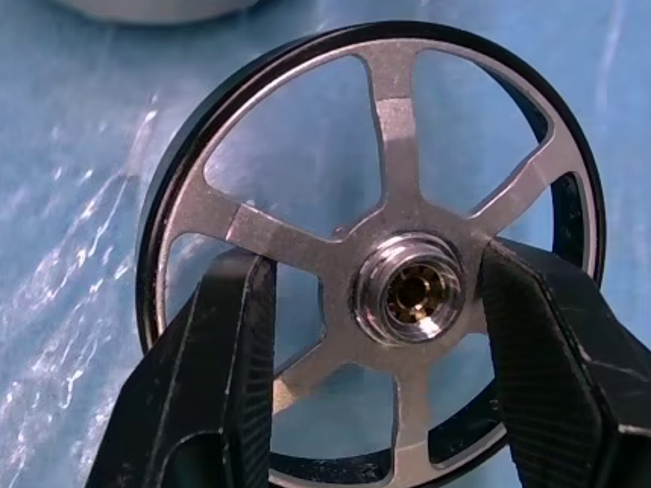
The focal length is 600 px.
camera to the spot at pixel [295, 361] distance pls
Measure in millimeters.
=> About 94 millimeters.
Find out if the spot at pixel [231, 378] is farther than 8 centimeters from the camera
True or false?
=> false
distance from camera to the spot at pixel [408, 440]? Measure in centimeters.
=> Depth: 10.2 centimeters.
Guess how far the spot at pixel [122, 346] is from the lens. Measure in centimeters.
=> Maybe 13.5 centimeters.
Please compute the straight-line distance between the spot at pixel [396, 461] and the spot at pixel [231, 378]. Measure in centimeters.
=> I'd say 4.8 centimeters.
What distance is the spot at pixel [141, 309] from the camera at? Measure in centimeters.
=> About 8.6 centimeters.
